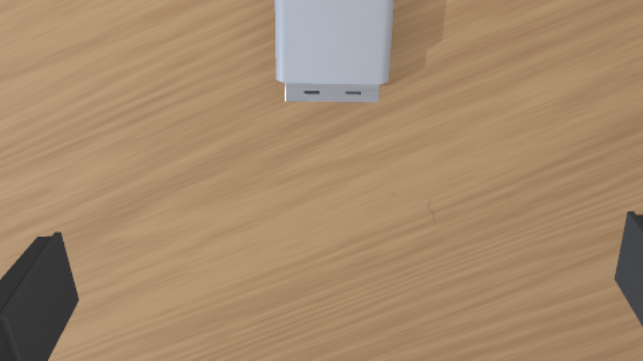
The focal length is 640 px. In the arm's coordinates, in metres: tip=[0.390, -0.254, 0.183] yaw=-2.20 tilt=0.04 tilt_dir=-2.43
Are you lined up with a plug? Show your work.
Plug: at (333, 30)
Going straight down, the gripper lands at: (332, 59)
Error right in the picture ~ 0.000 m
Error up in the picture ~ 0.010 m
Picture right, in the arm's axes = (cos(yaw), sin(yaw)) = (cos(-2.20), sin(-2.20)) = (-0.589, -0.808)
Picture up, in the arm's axes = (-sin(yaw), cos(yaw)) = (0.808, -0.589)
Move = error right * picture right + error up * picture up = 0.000 * (-0.589, -0.808) + 0.010 * (0.808, -0.589) = (0.008, -0.006) m
New position = tip + move = (0.390, -0.254) + (0.008, -0.006) = (0.398, -0.260) m
Distance to move = sqrt(0.008**2 + (-0.006)**2) = 0.010 m
Lined up (within 0.02 m)? 0.010 < 0.02, so yes
